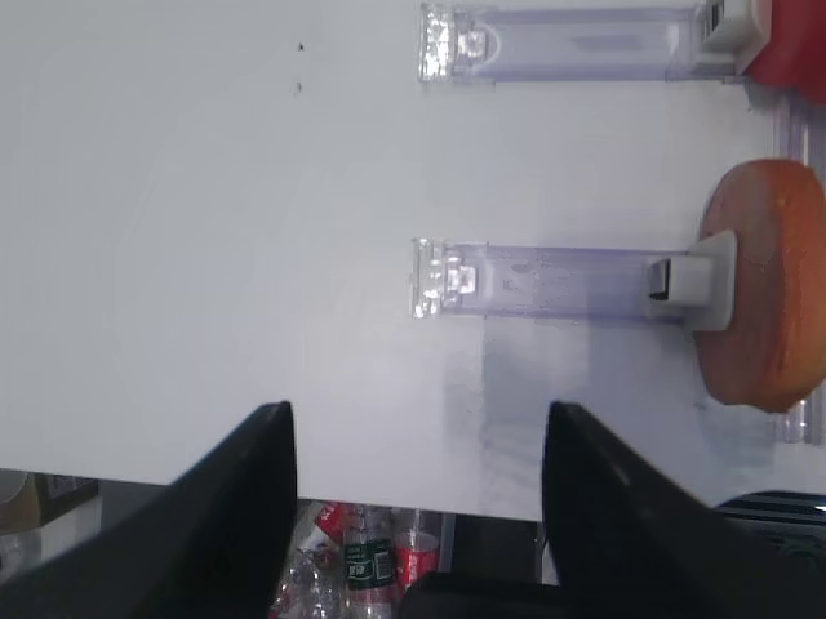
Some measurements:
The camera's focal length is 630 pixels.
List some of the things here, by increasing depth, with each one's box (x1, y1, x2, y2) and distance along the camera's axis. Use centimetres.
- orange round disc: [696, 160, 826, 411]; 19.9 cm
- clear plastic rail: [412, 239, 681, 324]; 30.5 cm
- plastic bottle: [395, 509, 441, 593]; 31.1 cm
- clear plastic rail: [419, 4, 736, 83]; 31.2 cm
- plastic bottle: [343, 506, 398, 619]; 31.6 cm
- plastic bottle: [271, 502, 345, 619]; 31.7 cm
- cardboard box: [0, 471, 98, 535]; 35.1 cm

